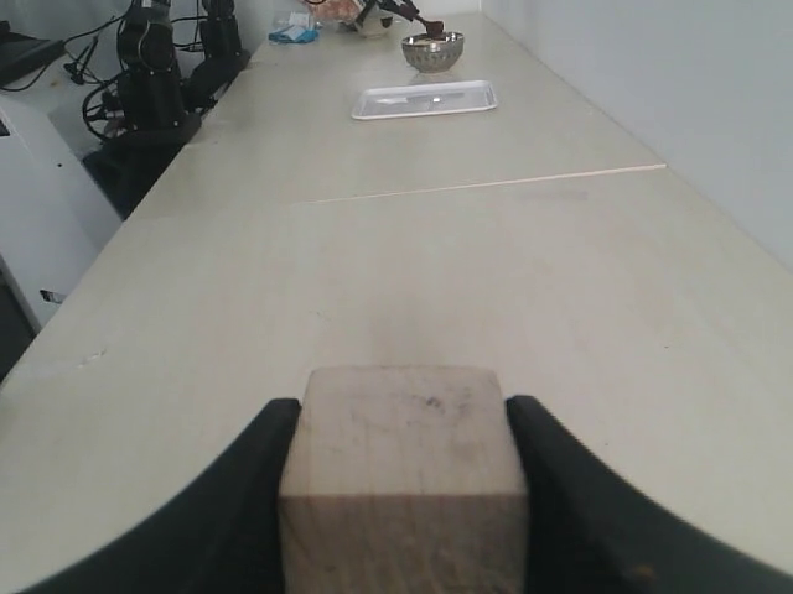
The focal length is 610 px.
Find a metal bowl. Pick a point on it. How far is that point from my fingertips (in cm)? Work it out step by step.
Where the fingertips would meet: pixel (402, 444), depth ≈ 12.0 cm
Metal bowl: pixel (434, 50), depth ≈ 130.1 cm
Forward = object depth - fingertip depth = 130.1 - 12.0 = 118.1 cm
Right of the fingertips ≈ 8.3 cm
Down from the fingertips ≈ -50.7 cm
Distance = √(forward² + right² + down²) = √(118.1² + 8.3² + (-50.7)²) = 128.8 cm
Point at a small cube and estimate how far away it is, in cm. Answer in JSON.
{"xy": [403, 458], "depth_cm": 9.4}
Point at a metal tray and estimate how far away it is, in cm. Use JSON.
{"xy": [423, 99], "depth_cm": 115.5}
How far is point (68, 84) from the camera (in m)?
1.369
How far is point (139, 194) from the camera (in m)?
1.229
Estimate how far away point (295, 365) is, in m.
0.510
